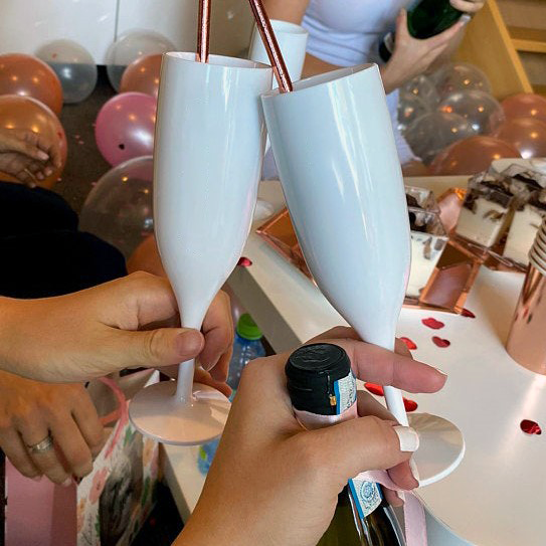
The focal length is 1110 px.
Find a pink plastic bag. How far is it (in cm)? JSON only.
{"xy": [95, 495], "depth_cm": 85.5}
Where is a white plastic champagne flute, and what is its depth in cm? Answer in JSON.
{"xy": [353, 218], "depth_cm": 61.9}
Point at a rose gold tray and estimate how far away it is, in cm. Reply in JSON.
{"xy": [432, 294], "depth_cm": 92.0}
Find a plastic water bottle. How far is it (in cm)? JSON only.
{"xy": [237, 363], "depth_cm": 121.3}
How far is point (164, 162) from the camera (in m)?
0.65
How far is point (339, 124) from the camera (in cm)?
59.9
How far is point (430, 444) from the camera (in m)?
0.71
